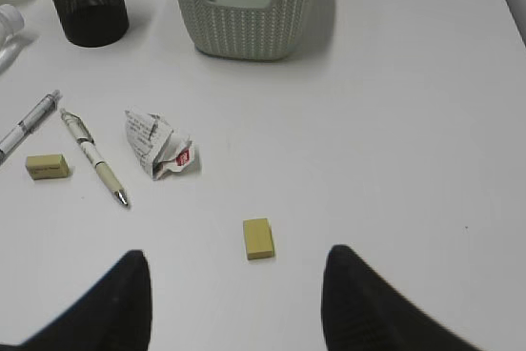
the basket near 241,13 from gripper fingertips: 40.6 cm
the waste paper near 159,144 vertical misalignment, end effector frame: down: 6.6 cm
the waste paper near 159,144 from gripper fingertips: 31.4 cm
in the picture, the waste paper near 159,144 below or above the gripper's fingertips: above
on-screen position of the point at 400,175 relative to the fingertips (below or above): above
